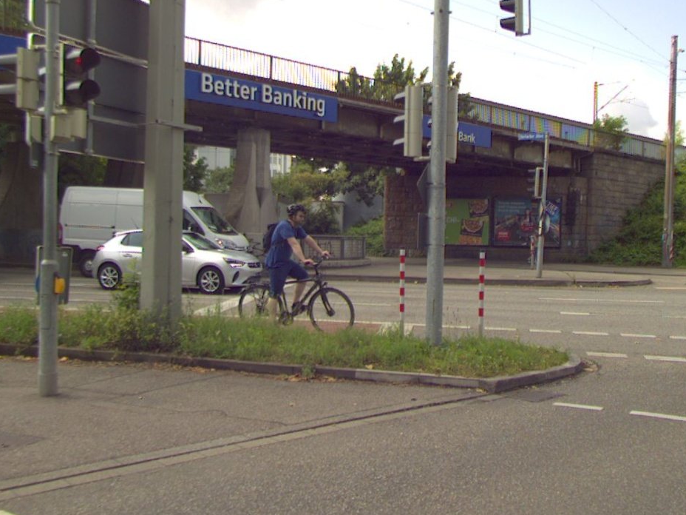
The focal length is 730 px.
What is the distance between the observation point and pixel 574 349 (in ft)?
31.7

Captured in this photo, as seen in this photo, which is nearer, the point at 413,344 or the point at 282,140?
the point at 413,344

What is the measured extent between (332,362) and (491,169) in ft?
117

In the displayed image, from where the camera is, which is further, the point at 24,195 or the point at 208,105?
the point at 24,195

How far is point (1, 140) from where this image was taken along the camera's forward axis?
6436 millimetres

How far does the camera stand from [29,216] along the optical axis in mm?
29237

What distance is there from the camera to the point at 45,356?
26.9 feet

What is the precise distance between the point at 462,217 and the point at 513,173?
4023mm

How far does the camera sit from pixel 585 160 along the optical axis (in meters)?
41.0

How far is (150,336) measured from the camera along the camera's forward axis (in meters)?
8.34

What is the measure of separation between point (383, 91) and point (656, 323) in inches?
274

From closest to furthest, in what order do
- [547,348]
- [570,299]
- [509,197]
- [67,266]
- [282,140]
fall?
[547,348]
[570,299]
[67,266]
[282,140]
[509,197]

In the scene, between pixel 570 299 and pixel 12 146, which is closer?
pixel 12 146

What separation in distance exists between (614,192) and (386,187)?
13159 millimetres

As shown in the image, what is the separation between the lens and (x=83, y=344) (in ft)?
27.1

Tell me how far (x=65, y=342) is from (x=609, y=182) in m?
38.4

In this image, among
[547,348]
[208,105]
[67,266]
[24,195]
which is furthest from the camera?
[24,195]

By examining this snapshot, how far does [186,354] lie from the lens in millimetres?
8034

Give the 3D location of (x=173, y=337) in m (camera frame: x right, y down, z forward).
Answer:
(-1.94, 0.89, 8.48)

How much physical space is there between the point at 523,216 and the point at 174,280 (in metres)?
28.0

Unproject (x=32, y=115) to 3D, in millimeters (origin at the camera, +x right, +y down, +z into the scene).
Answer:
(-2842, -1256, 6757)

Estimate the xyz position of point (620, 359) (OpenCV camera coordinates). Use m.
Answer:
(3.40, 1.19, 8.94)

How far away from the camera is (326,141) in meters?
33.8
